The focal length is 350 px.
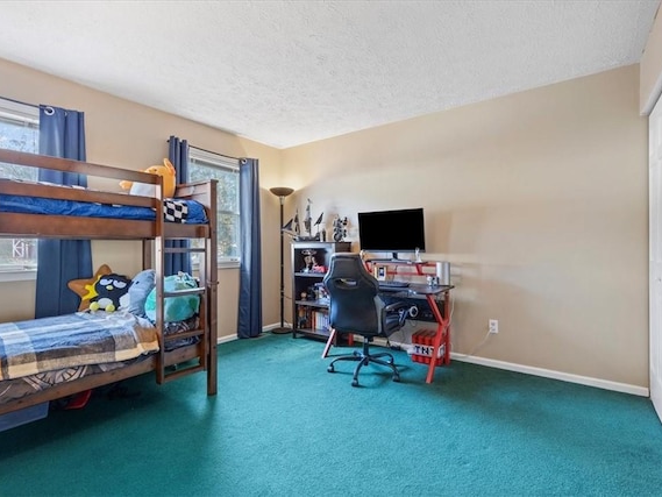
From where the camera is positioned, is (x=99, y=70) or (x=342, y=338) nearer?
(x=99, y=70)

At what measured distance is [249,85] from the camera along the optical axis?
116 inches

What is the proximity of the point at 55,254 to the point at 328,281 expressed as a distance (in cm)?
210

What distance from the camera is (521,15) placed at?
2057mm

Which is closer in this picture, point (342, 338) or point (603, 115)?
point (603, 115)

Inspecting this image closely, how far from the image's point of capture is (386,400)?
2.53m

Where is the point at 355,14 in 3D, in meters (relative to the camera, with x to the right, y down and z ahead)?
(0.14, -1.36, 2.05)

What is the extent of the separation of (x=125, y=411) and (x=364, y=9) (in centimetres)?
293

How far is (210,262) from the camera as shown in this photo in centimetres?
266

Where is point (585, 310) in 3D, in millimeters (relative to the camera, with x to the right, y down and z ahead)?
(2024, 491, 2794)

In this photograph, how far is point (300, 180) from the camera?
465cm

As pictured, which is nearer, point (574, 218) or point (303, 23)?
point (303, 23)

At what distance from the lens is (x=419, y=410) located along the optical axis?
2383 mm

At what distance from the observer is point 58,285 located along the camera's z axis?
2.72 m

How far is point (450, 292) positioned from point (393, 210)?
1030 millimetres

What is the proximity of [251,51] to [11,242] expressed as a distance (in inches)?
88.8

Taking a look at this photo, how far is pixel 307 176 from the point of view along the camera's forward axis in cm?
458

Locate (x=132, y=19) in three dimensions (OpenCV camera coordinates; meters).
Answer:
(-1.17, -1.35, 2.09)

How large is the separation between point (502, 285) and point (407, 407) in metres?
1.48

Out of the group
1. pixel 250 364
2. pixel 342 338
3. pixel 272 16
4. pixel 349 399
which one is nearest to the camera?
pixel 272 16

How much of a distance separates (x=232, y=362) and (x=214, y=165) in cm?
221

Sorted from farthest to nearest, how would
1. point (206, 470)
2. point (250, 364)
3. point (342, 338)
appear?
1. point (342, 338)
2. point (250, 364)
3. point (206, 470)

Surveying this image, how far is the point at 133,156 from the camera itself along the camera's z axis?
3.28 meters
